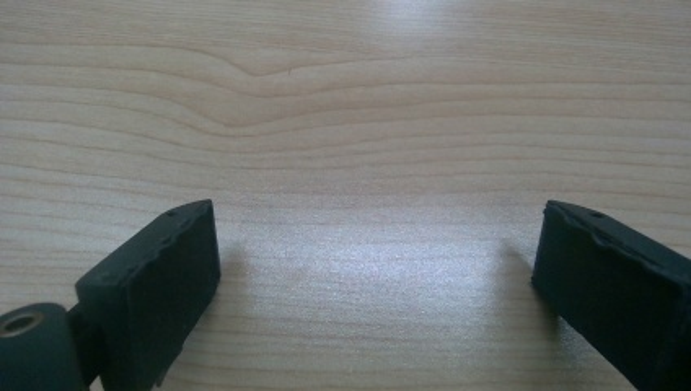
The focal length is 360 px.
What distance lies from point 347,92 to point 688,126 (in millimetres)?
120

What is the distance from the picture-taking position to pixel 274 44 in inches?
5.75

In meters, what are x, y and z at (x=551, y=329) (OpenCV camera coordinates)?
(0.055, 0.036, 0.093)

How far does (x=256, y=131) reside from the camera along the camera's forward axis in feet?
0.413

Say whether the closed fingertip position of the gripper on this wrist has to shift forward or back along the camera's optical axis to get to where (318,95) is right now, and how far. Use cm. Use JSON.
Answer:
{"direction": "forward", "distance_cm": 2.1}

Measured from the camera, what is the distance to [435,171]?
0.385 feet

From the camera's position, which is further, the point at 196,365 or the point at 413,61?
the point at 413,61

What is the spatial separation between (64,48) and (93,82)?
26 millimetres

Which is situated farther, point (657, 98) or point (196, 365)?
point (657, 98)

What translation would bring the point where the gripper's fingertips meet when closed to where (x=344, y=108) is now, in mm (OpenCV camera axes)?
(-9, -38, 18)

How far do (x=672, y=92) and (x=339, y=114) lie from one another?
124 millimetres

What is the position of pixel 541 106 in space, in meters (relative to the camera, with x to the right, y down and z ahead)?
(0.072, -0.032, 0.129)

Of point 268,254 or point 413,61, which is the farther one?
point 413,61

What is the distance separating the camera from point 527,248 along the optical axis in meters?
0.105

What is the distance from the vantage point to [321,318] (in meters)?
0.096

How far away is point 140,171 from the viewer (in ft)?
0.387

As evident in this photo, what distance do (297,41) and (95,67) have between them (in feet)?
0.266

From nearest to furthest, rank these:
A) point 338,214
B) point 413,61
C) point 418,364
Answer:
point 418,364, point 338,214, point 413,61

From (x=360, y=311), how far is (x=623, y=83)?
0.131 m

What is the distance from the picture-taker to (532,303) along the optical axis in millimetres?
97

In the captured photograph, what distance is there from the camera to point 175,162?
120 millimetres

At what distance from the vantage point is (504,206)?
0.364 ft

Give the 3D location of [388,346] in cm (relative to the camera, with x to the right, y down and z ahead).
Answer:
(1.1, 3.9, 9.2)

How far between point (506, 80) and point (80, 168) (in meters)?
0.156

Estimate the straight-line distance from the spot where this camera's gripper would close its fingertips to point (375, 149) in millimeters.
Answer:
24

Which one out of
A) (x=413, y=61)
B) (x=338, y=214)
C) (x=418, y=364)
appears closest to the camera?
(x=418, y=364)

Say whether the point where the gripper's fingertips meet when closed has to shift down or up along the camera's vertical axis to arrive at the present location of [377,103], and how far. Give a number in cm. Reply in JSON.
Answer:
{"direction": "up", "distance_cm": 4.0}
